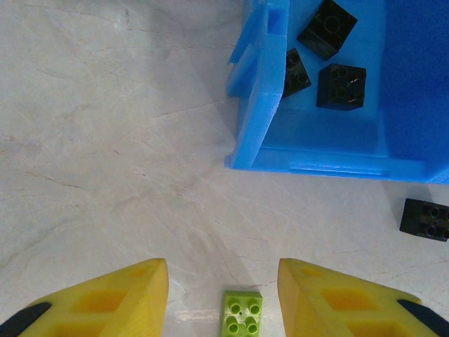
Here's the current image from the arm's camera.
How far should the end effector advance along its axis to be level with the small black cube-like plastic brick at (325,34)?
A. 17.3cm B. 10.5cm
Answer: A
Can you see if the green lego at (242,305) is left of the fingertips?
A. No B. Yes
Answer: A
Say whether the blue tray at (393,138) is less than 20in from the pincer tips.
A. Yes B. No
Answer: A
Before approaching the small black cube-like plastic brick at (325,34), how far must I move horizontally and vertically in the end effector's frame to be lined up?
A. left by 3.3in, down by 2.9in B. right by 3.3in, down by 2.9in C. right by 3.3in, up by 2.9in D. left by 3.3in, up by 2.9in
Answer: C
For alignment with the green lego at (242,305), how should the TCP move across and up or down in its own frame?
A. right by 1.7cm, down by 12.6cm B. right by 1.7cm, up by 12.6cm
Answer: A
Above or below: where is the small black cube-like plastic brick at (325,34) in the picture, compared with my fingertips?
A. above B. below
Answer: A
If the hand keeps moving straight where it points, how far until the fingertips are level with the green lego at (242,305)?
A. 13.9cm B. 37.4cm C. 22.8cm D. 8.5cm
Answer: D
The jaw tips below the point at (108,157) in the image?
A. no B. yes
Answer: B
